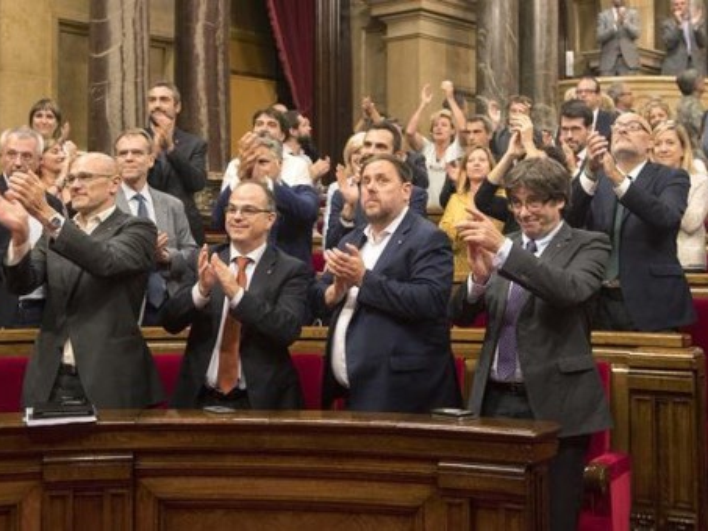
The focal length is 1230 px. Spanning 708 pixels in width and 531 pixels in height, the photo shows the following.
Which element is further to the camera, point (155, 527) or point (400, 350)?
point (400, 350)

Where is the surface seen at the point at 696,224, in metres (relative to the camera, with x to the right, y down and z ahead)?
(1.37, -0.17, 4.93)

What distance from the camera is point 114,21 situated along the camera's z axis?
655cm

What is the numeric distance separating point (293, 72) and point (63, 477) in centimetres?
792

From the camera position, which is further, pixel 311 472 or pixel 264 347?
pixel 264 347

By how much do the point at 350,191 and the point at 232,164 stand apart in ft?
1.67

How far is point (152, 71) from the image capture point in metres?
8.93

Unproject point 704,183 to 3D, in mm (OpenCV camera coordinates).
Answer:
(1398, -328, 4917)

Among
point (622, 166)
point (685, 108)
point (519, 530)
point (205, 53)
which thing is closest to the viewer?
point (519, 530)

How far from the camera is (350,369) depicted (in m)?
3.28

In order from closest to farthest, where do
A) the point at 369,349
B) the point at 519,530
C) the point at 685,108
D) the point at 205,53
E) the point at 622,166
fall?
the point at 519,530
the point at 369,349
the point at 622,166
the point at 205,53
the point at 685,108

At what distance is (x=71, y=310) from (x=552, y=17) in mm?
7917

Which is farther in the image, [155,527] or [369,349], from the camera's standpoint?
[369,349]

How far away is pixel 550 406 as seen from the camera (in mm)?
2977

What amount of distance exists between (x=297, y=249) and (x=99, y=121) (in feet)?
6.95

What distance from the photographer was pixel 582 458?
121 inches

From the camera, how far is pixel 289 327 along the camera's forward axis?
332 cm

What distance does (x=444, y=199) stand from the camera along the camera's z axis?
598 centimetres

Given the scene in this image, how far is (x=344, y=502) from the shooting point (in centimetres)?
259

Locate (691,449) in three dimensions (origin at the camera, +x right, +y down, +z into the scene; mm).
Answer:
(998, 543, 3641)

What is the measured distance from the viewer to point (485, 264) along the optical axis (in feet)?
10.5

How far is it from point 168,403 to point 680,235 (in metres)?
2.39

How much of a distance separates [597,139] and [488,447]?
1.83 metres
